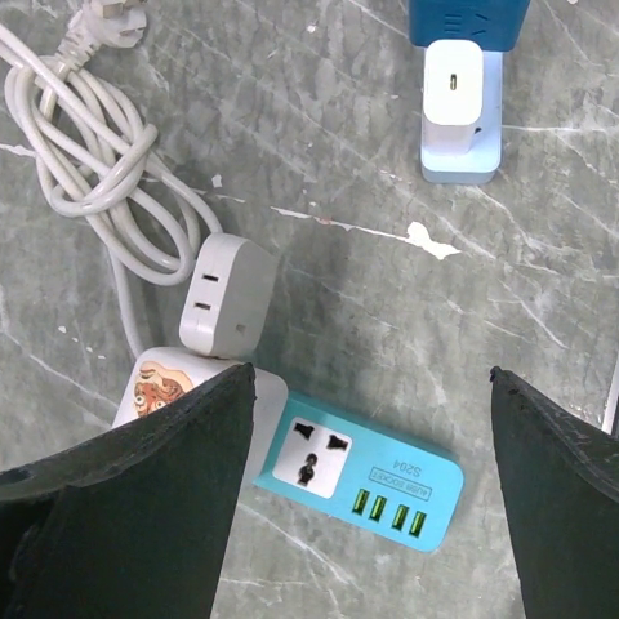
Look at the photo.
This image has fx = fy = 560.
> Is it wrong to say the white plug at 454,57 isn't to the left of the white charger block at 169,373?
(A) no
(B) yes
A
> To swap the places of the white charger block at 169,373 and the white plug, which way in the image must the white charger block at 169,373 move, left or right?
(A) right
(B) left
A
> If the image is covered over from the bottom upward, is the white charger block at 169,373 hidden before the white plug?
(A) yes
(B) no
A
